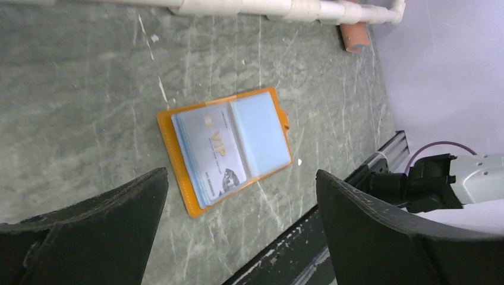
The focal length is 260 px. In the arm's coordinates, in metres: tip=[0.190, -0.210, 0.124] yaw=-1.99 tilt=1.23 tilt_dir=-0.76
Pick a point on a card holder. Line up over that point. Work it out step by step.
Card holder: at (195, 132)
Going straight down, the gripper lands at: (157, 181)
Offset right in the picture ≈ 0.027 m
Offset up in the picture ≈ 0.047 m
Picture right, in the arm's axes = (cos(yaw), sin(yaw)) = (cos(-1.99), sin(-1.99)) = (-0.407, -0.913)
Picture up, in the arm's axes = (-sin(yaw), cos(yaw)) = (0.913, -0.407)
Move = offset right × picture right + offset up × picture up = 0.027 × (-0.407, -0.913) + 0.047 × (0.913, -0.407) = (0.032, -0.044) m
Goal = tip + move = (0.190, -0.210) + (0.032, -0.044) = (0.222, -0.254) m
Length of the move = √(0.032² + (-0.044)²) = 0.054 m
Lined up before the move (within 0.02 m)? 0.054 ≥ 0.02, so no
